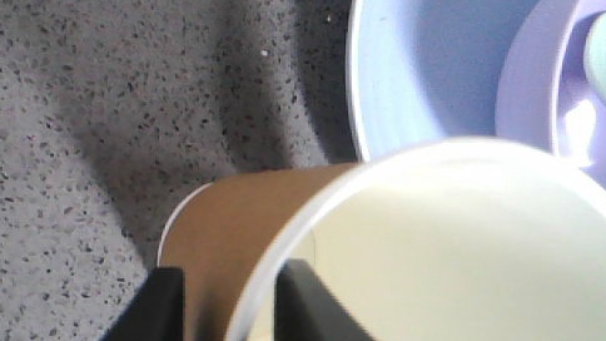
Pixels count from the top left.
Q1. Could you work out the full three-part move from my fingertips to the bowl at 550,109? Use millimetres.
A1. 99 right, 12 up, 80 forward

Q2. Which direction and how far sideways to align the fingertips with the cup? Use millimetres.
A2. 54 right

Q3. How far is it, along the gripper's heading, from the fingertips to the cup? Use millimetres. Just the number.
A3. 17

